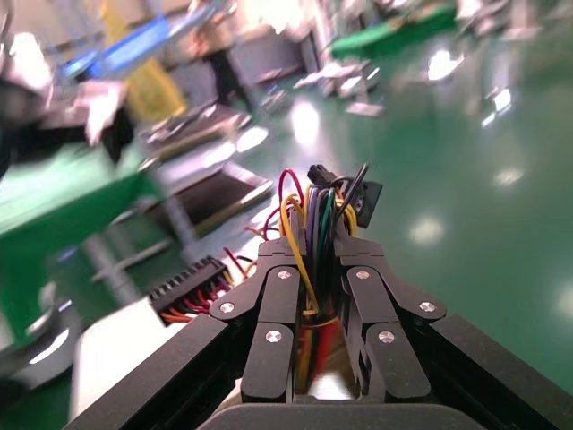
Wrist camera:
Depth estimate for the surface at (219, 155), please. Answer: Roughly 143.6 cm from the viewpoint.
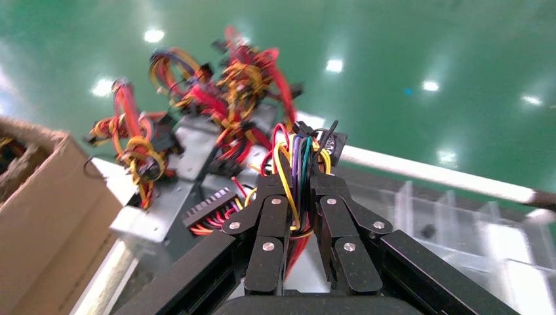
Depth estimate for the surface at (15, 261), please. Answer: Roughly 42.0 cm from the viewpoint.
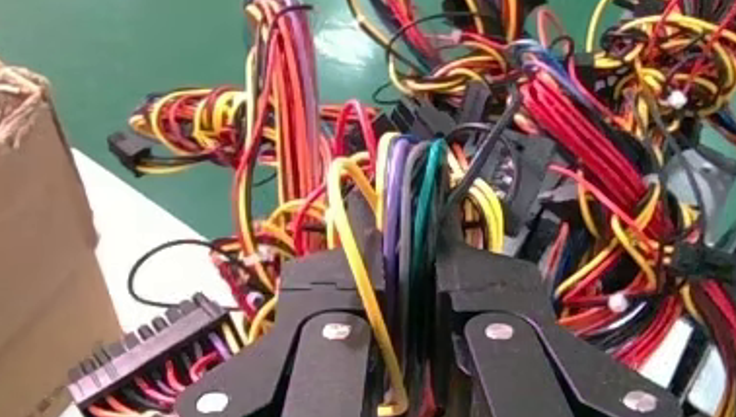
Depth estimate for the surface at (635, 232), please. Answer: Roughly 26.5 cm from the viewpoint.
